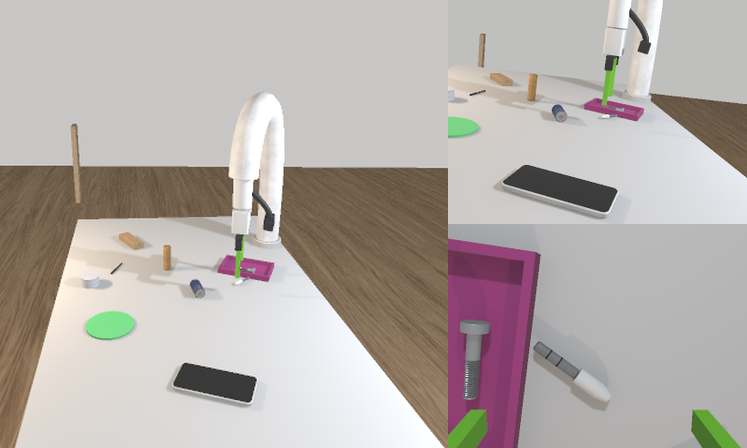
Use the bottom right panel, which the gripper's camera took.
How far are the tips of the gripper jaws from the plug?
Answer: Approximately 4 centimetres
